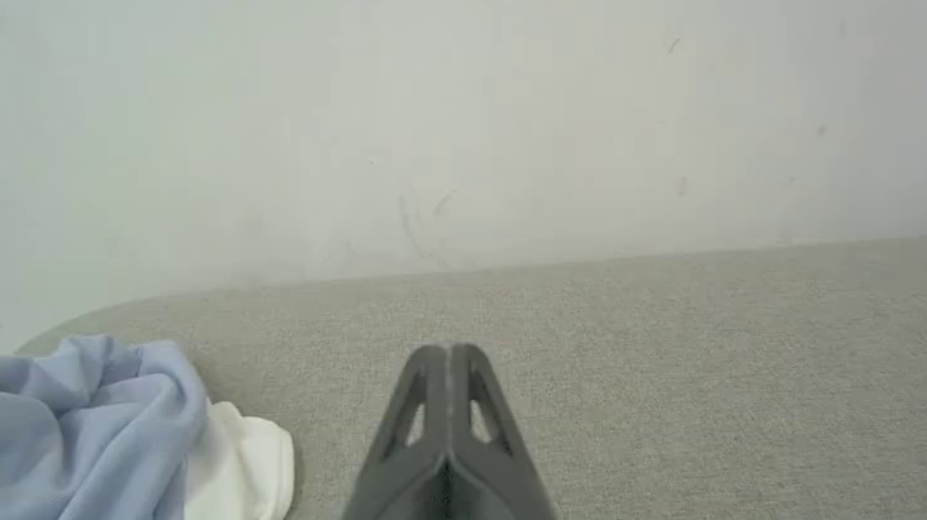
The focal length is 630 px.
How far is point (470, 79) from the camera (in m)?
0.53
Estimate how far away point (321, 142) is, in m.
0.55
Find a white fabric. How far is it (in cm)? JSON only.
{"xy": [238, 463], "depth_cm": 28.2}
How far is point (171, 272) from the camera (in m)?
0.61
